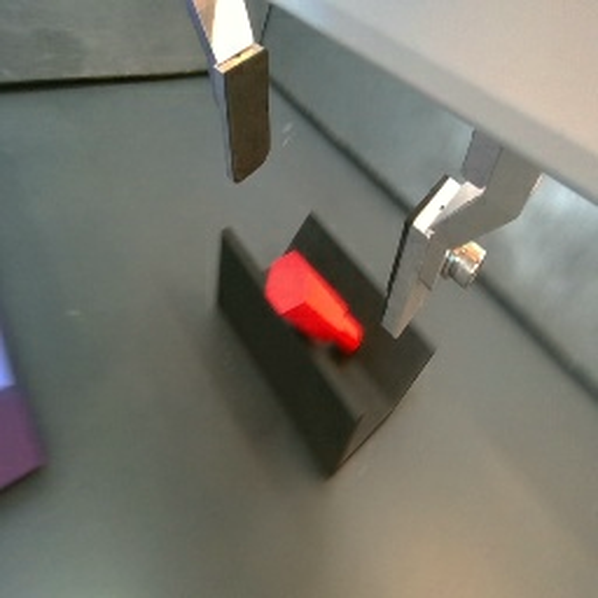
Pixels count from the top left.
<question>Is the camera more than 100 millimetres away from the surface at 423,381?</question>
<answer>Yes</answer>
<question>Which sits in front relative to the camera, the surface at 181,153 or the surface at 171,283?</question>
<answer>The surface at 171,283</answer>
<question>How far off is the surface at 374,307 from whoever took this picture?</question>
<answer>250 millimetres</answer>
